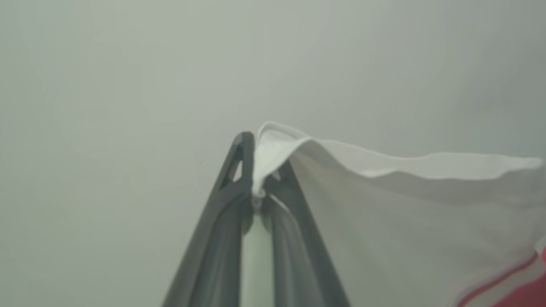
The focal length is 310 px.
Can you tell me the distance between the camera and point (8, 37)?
43.1 cm

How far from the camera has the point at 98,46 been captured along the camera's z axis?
0.462m

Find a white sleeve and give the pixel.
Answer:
[406, 203]

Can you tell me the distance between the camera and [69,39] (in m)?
0.451

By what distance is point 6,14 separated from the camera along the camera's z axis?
1.411 feet
